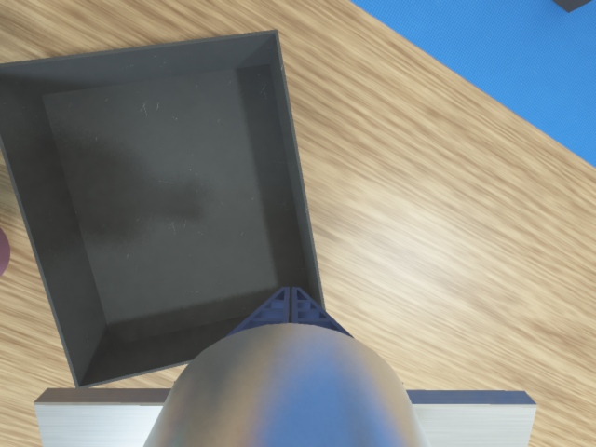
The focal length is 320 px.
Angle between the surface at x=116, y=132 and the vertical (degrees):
90 deg
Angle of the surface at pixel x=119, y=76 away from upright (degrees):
0 deg
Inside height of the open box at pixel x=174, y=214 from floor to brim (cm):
5.2 cm
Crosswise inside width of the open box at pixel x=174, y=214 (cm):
16.1 cm
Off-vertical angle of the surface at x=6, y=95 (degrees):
0 deg
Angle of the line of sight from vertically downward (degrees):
11 deg
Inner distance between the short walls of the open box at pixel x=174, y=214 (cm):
19.0 cm
